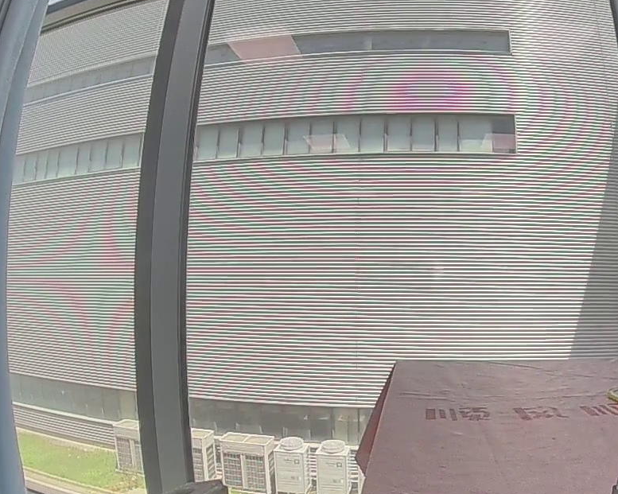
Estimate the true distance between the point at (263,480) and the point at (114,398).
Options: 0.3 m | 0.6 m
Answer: 0.6 m
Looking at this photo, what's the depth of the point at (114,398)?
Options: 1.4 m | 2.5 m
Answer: 1.4 m
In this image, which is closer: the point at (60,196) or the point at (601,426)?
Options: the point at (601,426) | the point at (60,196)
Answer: the point at (601,426)
